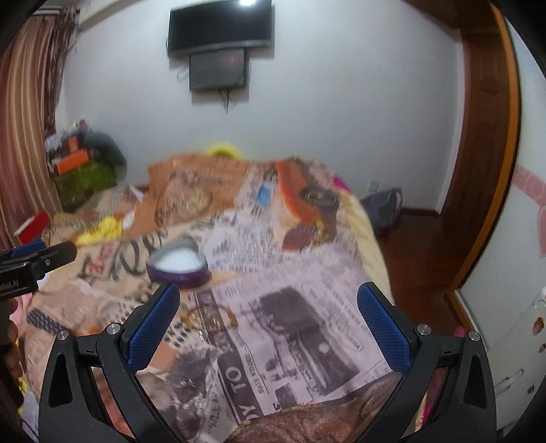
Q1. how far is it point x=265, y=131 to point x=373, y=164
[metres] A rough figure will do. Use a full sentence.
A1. From point x=265, y=131 to point x=373, y=164 it is 0.9 metres.

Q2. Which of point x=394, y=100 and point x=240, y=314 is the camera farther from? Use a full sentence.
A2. Of point x=394, y=100 and point x=240, y=314, the more remote from the camera is point x=394, y=100.

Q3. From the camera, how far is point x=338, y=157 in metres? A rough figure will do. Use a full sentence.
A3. Judging by eye, point x=338, y=157 is 1.5 metres from the camera.

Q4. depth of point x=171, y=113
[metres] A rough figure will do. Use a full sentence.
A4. From the viewpoint of this photo, point x=171, y=113 is 1.3 metres away.

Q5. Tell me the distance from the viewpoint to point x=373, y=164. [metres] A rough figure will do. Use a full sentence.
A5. The camera sees point x=373, y=164 at a depth of 1.5 metres.

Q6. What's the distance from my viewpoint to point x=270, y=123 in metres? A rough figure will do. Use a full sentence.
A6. Seen from the camera, point x=270, y=123 lies at a depth of 1.4 metres.

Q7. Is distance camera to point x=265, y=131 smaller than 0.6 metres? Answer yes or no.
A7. no

